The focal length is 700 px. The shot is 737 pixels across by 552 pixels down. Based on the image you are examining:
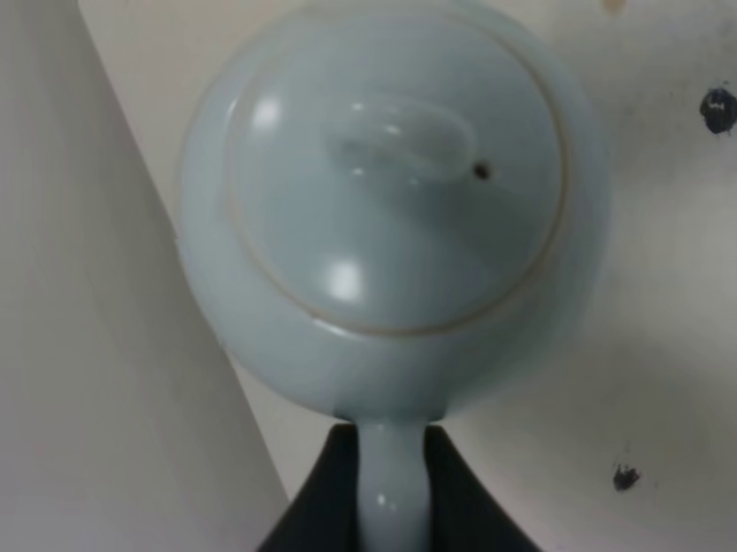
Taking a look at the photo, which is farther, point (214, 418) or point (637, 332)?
point (214, 418)

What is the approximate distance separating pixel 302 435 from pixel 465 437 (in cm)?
8.9

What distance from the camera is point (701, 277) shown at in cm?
18.6

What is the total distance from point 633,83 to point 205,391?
300mm

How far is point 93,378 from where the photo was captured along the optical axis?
37.9 centimetres

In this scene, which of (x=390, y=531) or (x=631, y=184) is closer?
(x=390, y=531)

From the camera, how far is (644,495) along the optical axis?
0.711 feet

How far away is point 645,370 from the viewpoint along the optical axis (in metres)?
0.205

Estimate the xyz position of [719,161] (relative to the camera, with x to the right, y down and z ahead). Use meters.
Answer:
(0.087, -0.028, 0.174)

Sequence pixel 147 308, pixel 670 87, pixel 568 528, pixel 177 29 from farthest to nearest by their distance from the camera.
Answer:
pixel 147 308 > pixel 177 29 > pixel 568 528 > pixel 670 87

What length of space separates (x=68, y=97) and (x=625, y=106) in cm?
33.8

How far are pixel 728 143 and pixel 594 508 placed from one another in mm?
125

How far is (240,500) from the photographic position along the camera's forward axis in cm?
40.3

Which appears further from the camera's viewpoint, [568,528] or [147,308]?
[147,308]

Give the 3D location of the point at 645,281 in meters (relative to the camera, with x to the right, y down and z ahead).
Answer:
(0.077, 0.002, 0.196)

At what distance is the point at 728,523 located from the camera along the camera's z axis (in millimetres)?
202

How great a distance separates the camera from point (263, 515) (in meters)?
0.405

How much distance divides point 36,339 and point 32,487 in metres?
0.075

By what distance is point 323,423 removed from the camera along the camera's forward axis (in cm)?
30.9

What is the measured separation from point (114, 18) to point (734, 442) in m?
0.321

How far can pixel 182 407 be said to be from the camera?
1.306ft

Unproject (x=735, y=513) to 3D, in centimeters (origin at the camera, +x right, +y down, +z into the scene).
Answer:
(10.4, 6.8, 20.0)

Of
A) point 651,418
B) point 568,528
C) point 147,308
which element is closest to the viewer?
point 651,418
